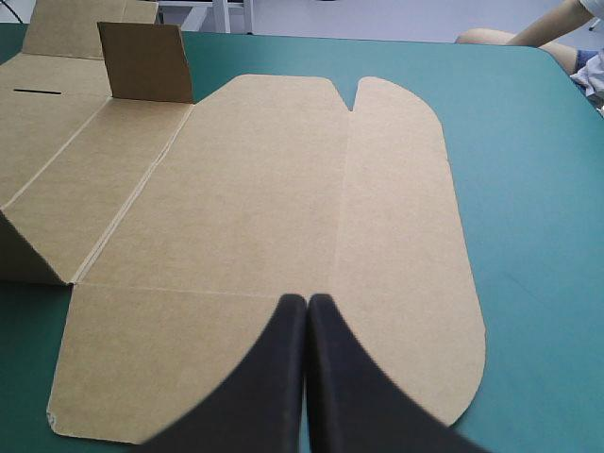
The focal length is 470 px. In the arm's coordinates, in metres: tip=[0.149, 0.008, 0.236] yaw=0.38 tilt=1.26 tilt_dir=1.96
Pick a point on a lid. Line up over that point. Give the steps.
Lid: pixel (284, 209)
Going straight down, the gripper lands: below the image
Offset right in the image ≈ -0.019 m
Offset up in the image ≈ 0.241 m
Image right, in the arm's axes = (cos(yaw), sin(yaw)) = (cos(0.38), sin(0.38)) = (0.929, 0.371)
Image up, in the arm's axes = (-sin(yaw), cos(yaw)) = (-0.371, 0.929)
Move = offset right × image right + offset up × image up = -0.019 × (0.929, 0.371) + 0.241 × (-0.371, 0.929) = (-0.107, 0.217) m
Target = tip + move = (0.149, 0.008) + (-0.107, 0.217) = (0.042, 0.225) m
Distance to move = √((-0.107)² + 0.217²) = 0.242 m
Lined up to begin with (within 0.02 m)? 0.242 ≥ 0.02, so no
